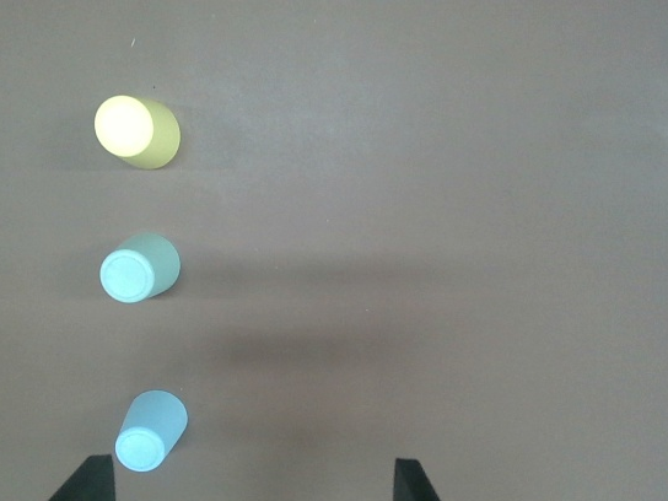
From one end to the other, the light blue cup is roughly 10.3 cm.
The span of the light blue cup from edge to edge is 6.6 cm.
